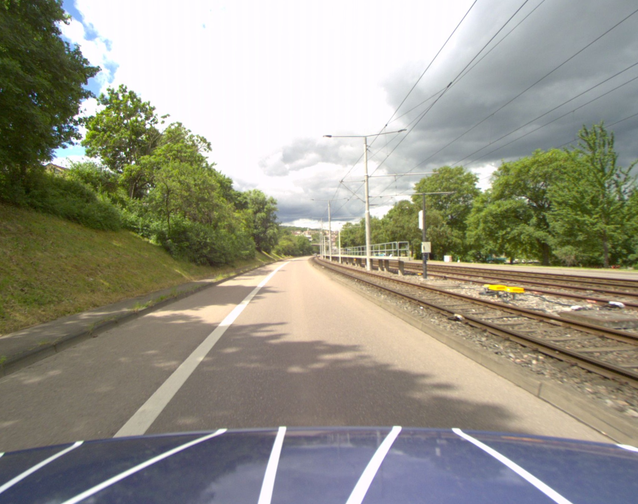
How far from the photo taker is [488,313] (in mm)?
9146

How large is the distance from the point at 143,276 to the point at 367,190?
18613mm

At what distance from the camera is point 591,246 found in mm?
36088

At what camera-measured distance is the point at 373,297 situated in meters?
11.5

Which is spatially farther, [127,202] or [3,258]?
[127,202]

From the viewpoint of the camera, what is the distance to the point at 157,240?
2195 cm

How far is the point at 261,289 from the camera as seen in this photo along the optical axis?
15.8 metres

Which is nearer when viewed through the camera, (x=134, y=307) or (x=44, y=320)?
(x=44, y=320)

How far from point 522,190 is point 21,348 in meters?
48.1

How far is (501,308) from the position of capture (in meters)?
9.67

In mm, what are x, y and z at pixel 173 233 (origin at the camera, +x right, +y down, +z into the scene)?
(-9332, -1167, 20491)

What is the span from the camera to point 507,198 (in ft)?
154

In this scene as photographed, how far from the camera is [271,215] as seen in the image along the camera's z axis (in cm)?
7364

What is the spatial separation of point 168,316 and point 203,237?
1601 centimetres

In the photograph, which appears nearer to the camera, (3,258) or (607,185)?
(3,258)

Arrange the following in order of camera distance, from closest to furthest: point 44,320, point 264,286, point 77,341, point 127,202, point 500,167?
point 77,341
point 44,320
point 264,286
point 127,202
point 500,167

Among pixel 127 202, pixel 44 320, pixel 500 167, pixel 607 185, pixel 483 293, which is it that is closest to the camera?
pixel 44 320

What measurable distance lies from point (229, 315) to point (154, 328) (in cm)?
204

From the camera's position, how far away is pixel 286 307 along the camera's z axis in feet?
33.8

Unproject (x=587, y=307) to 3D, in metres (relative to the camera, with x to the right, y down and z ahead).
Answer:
(6.74, 1.43, 9.48)

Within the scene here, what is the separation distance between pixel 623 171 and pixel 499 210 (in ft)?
35.5

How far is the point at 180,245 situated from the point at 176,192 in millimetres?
3632

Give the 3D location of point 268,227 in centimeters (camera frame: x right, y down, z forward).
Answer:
(-1179, -539, 7496)
